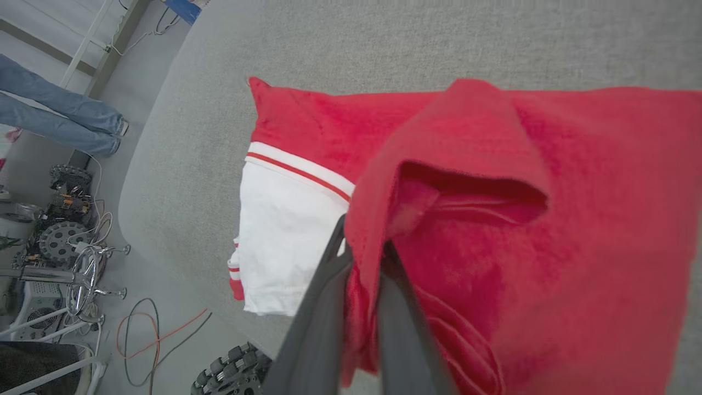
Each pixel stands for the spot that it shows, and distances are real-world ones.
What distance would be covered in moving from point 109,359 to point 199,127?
5.099 ft

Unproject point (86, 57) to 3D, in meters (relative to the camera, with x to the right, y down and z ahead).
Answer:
(-2.021, -1.064, 1.981)

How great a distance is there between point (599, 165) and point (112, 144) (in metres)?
2.218

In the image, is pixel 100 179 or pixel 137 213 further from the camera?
pixel 100 179

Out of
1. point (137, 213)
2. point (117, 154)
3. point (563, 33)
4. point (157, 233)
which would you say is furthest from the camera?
point (117, 154)

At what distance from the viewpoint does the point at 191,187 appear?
30.6 centimetres

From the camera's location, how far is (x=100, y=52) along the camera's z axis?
202.7 cm

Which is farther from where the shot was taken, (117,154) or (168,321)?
(117,154)

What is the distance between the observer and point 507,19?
151mm

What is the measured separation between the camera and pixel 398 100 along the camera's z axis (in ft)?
0.546

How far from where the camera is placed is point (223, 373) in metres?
0.500

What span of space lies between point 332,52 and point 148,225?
1.072 feet

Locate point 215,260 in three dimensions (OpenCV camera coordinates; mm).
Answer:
(-127, 63, 255)

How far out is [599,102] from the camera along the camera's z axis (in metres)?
0.117

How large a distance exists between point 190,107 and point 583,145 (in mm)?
406

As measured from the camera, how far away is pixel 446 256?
0.132 m

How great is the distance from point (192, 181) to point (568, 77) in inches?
13.33

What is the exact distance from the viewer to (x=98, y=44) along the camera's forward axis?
1995mm

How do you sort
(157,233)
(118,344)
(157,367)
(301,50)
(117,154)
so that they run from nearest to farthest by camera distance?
(301,50) → (157,233) → (157,367) → (118,344) → (117,154)

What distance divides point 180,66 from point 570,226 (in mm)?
530

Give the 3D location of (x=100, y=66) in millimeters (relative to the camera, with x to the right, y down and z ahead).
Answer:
(-1972, -1024, 2053)

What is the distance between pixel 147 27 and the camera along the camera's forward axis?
1913mm
